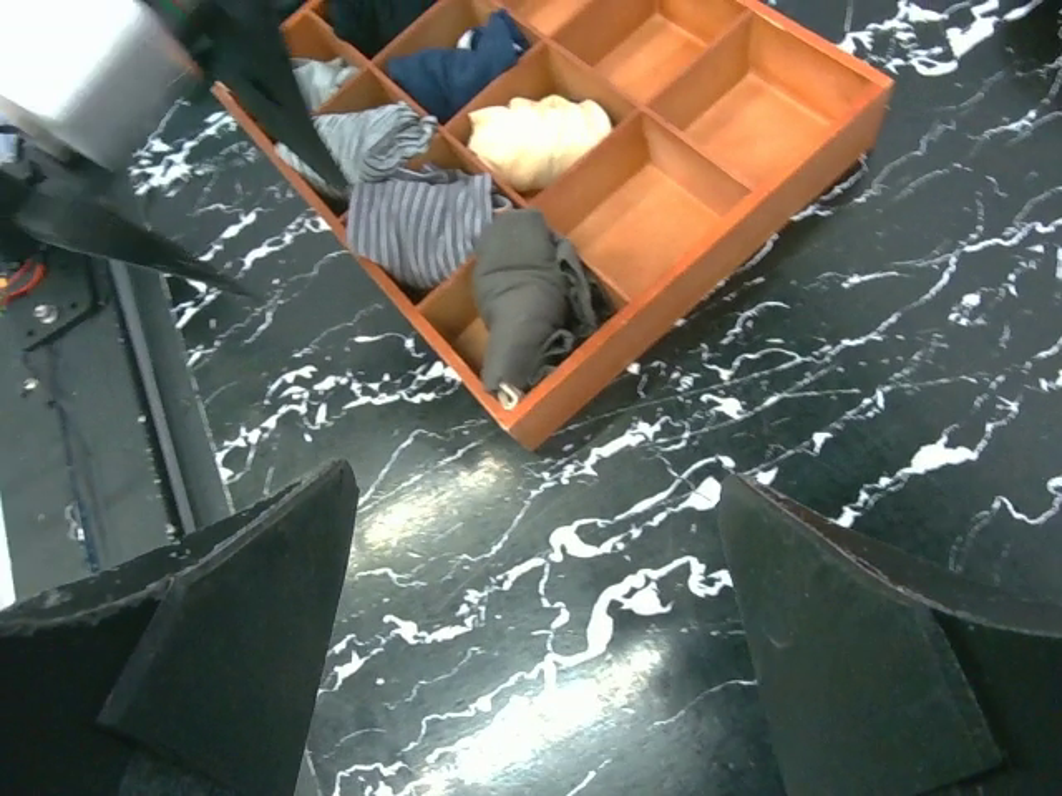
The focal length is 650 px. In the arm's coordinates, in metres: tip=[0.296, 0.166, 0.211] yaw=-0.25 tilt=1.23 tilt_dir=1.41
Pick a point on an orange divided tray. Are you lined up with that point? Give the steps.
Orange divided tray: pixel (739, 111)
Going straight down, the gripper lands at: (627, 573)
Error right in the image ≈ 0.084 m
Error up in the image ≈ 0.268 m
Image right, in the arm's axes = (cos(yaw), sin(yaw)) = (cos(-0.25), sin(-0.25)) = (0.969, -0.247)
Image up, in the arm's axes = (-sin(yaw), cos(yaw)) = (0.247, 0.969)
Move = error right * image right + error up * image up = 0.084 * (0.969, -0.247) + 0.268 * (0.247, 0.969) = (0.148, 0.239) m
Target = tip + move = (0.296, 0.166) + (0.148, 0.239) = (0.444, 0.405) m
Length of the move = sqrt(0.148^2 + 0.239^2) = 0.281 m
Lined up (within 0.02 m)? 0.281 >= 0.02, so no
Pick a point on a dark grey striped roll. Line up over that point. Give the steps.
Dark grey striped roll: pixel (418, 223)
Going straight down, the gripper lands at: (627, 573)
Error right in the image ≈ -0.100 m
Error up in the image ≈ 0.188 m
Image right, in the arm's axes = (cos(yaw), sin(yaw)) = (cos(-0.25), sin(-0.25)) = (0.969, -0.247)
Image up, in the arm's axes = (-sin(yaw), cos(yaw)) = (0.247, 0.969)
Move = error right * image right + error up * image up = -0.100 * (0.969, -0.247) + 0.188 * (0.247, 0.969) = (-0.050, 0.207) m
Target = tip + move = (0.296, 0.166) + (-0.050, 0.207) = (0.246, 0.373) m
Length of the move = sqrt((-0.050)^2 + 0.207^2) = 0.213 m
Already lined up (within 0.02 m)? 0.213 >= 0.02, so no
